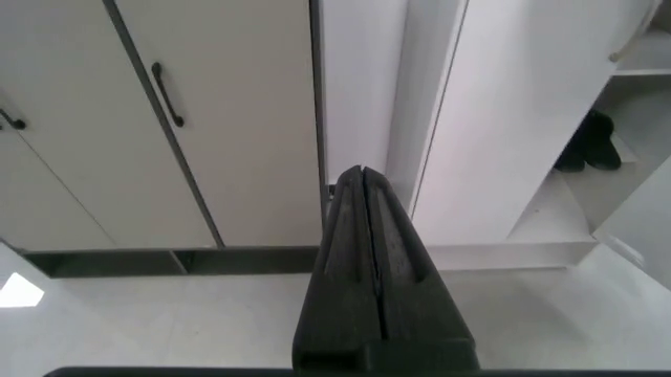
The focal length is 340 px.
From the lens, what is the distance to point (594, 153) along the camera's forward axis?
0.773 meters

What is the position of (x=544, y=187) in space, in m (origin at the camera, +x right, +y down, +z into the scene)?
(0.623, -0.016, 1.009)

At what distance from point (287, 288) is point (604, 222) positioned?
84.9cm

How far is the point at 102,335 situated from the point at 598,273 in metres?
1.397

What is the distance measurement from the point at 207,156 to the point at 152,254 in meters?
0.491

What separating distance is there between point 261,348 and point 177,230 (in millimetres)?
363

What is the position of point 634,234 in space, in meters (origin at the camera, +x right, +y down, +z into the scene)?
(0.720, 0.098, 0.814)

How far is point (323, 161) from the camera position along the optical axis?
645mm

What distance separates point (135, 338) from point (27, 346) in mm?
270

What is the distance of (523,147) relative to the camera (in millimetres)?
639

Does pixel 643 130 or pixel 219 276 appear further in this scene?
pixel 219 276

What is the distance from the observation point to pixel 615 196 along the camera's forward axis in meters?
0.835

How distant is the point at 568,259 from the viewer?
3.299 ft

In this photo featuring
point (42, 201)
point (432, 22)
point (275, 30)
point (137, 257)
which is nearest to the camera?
point (275, 30)

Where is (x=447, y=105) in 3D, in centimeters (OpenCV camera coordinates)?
(18.3, -14.2, 55.4)

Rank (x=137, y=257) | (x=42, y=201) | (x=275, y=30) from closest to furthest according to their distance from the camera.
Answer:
(x=275, y=30) → (x=42, y=201) → (x=137, y=257)

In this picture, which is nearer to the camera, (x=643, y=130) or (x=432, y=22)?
(x=432, y=22)

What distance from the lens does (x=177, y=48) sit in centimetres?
47.6

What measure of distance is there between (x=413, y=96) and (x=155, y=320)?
864 mm

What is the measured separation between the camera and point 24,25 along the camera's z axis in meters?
0.460

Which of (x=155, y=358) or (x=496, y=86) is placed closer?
(x=496, y=86)

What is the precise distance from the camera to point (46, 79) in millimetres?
518

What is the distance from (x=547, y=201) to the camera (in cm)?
98.5
